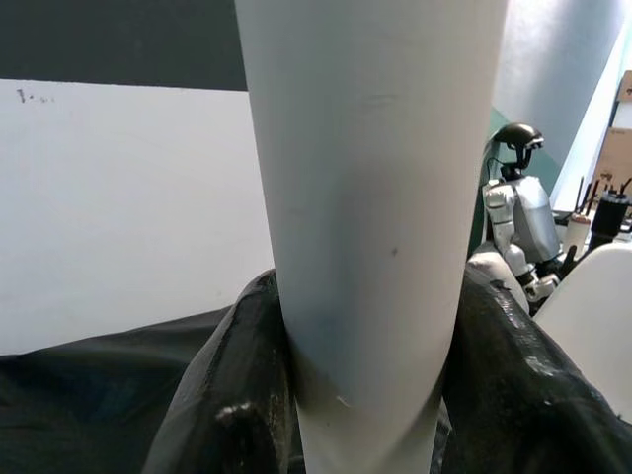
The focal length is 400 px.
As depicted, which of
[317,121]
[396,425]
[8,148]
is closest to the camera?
[317,121]

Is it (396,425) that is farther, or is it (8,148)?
(8,148)

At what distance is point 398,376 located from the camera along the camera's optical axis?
6.7 centimetres

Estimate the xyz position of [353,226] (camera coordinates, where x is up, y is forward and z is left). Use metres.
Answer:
(0.002, 0.056, -0.004)

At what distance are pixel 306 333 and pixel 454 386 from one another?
0.03 meters

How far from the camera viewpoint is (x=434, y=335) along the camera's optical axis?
0.217 feet

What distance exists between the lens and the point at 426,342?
0.215 ft

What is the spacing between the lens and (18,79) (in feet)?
1.56

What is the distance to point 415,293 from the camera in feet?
0.20

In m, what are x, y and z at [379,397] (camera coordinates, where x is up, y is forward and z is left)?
(-0.027, 0.069, -0.010)

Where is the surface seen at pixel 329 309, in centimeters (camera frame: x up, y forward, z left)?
(-1.1, 6.2, -0.1)

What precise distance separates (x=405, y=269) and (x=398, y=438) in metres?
0.04

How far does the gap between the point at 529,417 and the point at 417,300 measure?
0.87 inches

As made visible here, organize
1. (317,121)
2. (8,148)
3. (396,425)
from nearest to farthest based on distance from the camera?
(317,121), (396,425), (8,148)

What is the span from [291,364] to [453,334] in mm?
30

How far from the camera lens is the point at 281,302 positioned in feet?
0.23

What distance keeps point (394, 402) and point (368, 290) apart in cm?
2.4

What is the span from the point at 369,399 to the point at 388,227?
0.03 m

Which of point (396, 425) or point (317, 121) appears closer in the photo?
point (317, 121)

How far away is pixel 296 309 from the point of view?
0.07 m

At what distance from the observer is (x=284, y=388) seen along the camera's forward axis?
69 millimetres

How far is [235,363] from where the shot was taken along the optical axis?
6.0cm
